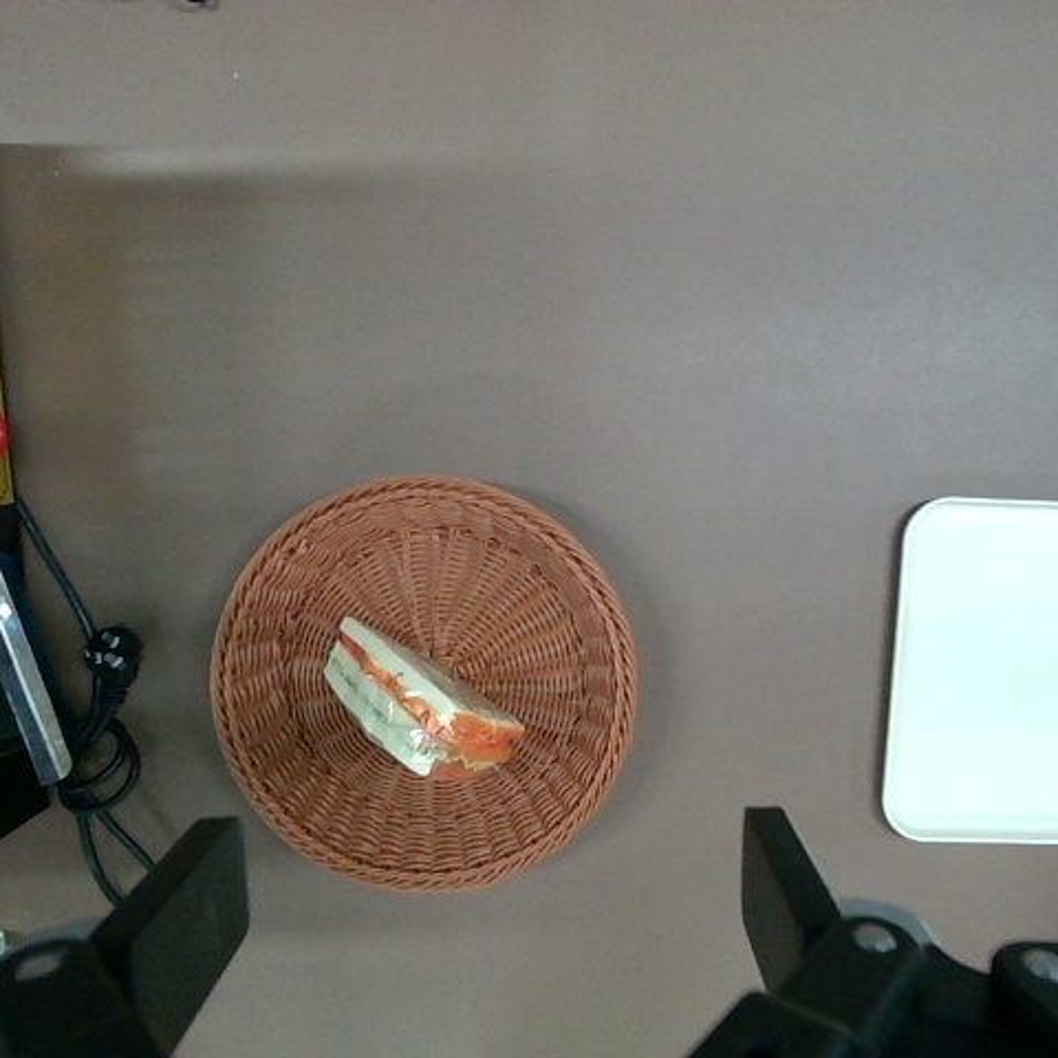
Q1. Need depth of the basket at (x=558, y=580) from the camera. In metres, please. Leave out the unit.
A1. 0.614

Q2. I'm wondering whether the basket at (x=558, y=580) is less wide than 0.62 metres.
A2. yes

